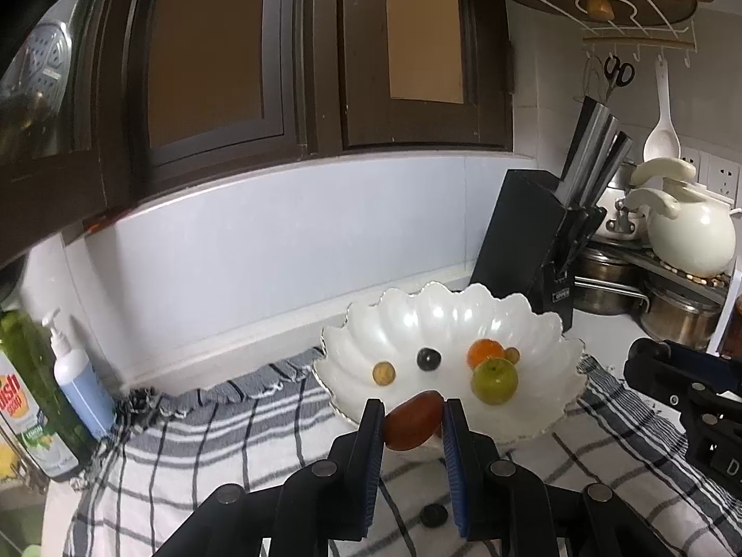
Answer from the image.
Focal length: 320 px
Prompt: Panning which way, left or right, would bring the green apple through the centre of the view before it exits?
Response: right

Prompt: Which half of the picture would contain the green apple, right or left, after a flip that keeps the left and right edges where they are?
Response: right

